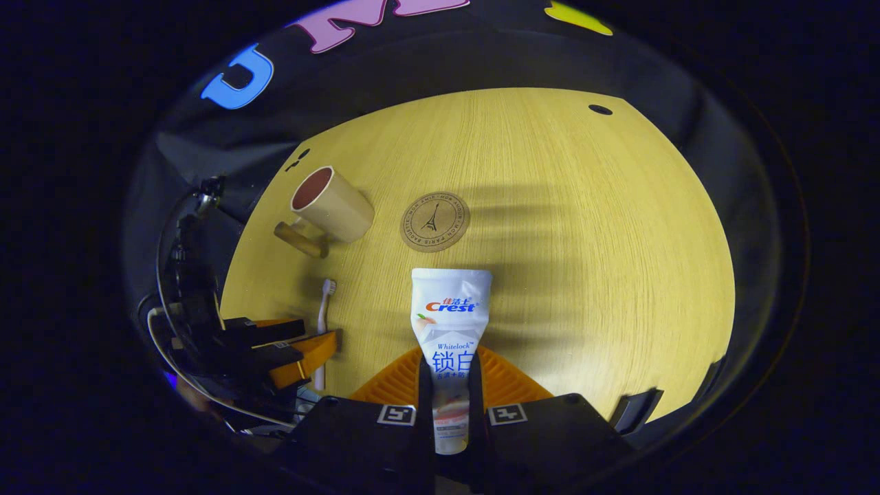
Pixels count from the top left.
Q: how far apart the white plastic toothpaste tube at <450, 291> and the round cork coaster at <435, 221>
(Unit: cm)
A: 16.0 centimeters
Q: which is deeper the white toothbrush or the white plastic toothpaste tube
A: The white toothbrush
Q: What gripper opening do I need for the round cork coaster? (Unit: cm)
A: 9.3 centimeters
